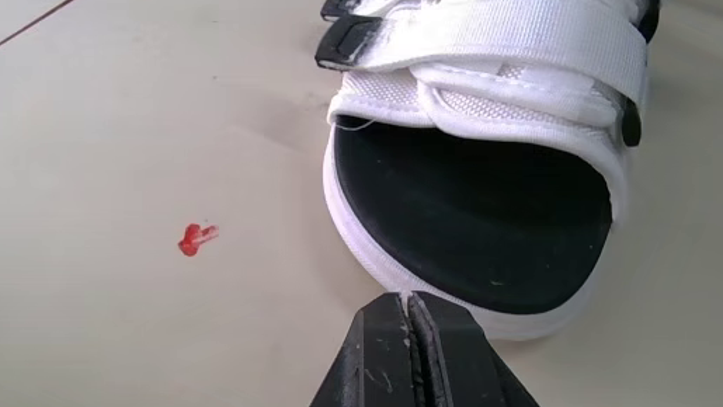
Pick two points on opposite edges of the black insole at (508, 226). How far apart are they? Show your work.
True size ≈ 7.8 cm
Edge pixels: (347, 201), (604, 242)
Apparent size = √((604 - 347)² + (242 - 201)²) = 260 px
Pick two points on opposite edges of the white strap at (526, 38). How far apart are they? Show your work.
True size ≈ 8.0 cm
Edge pixels: (384, 22), (647, 52)
Apparent size = √((647 - 384)² + (52 - 22)²) = 265 px
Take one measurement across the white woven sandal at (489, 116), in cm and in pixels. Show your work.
True size ≈ 9.2 cm
Edge pixels: (341, 86), (633, 145)
Apparent size = √((633 - 341)² + (145 - 86)²) = 298 px
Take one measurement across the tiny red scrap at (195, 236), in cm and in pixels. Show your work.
True size ≈ 1.3 cm
Edge pixels: (180, 249), (208, 226)
Apparent size = √((208 - 180)² + (249 - 226)²) = 36 px
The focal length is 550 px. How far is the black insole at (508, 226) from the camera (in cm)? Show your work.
Distance from the camera = focal length · true size / apparent size = 550 · 7.8 / 260 = 16.5 cm
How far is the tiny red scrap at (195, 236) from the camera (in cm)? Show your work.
Distance from the camera = focal length · true size / apparent size = 550 · 1.3 / 36 = 19.9 cm
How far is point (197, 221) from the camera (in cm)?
19.2
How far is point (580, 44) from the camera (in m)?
0.15
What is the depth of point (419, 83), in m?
0.17
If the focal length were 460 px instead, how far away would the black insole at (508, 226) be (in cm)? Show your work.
Distance from the camera = focal length · true size / apparent size = 460 · 7.8 / 260 = 13.8 cm
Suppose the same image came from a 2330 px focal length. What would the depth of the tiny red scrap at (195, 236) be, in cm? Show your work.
Distance from the camera = focal length · true size / apparent size = 2330 · 1.3 / 36 = 84.1 cm
